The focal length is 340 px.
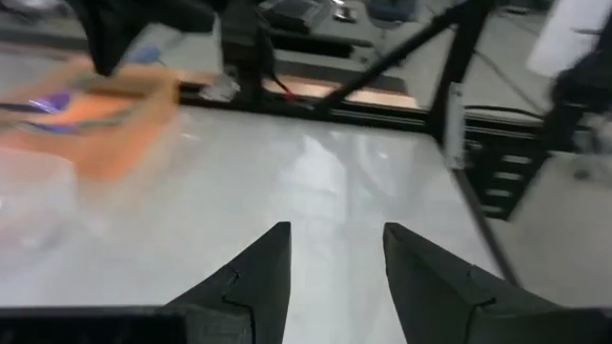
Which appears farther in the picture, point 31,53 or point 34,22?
point 34,22

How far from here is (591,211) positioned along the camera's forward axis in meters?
2.000

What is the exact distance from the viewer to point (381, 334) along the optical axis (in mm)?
315

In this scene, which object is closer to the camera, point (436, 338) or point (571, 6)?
point (436, 338)

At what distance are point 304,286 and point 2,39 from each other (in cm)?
430.2

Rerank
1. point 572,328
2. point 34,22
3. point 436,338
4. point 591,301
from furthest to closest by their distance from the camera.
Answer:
point 34,22 → point 591,301 → point 436,338 → point 572,328

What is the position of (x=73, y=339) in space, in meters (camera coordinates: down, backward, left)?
(0.017, -0.035, 0.024)

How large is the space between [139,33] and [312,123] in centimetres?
35.9

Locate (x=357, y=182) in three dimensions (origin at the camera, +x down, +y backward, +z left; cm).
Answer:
(1.6, -51.3, -7.7)

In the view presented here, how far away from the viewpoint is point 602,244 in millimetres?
1773

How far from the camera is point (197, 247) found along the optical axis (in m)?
0.376

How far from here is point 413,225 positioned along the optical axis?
446 mm

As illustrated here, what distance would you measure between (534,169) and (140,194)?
0.725m

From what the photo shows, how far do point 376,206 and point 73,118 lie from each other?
1.692 feet

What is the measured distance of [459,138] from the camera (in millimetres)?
598

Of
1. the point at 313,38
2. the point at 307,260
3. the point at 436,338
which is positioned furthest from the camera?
the point at 313,38

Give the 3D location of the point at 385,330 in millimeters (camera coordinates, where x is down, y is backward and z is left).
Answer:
(150, -319, -75)

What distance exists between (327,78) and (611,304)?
63.98 inches

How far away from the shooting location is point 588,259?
1.674 m

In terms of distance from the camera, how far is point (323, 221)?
43.5 centimetres

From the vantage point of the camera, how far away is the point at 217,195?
45.4cm

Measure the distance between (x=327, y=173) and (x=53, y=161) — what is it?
34.6 cm

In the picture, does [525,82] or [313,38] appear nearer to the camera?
[313,38]
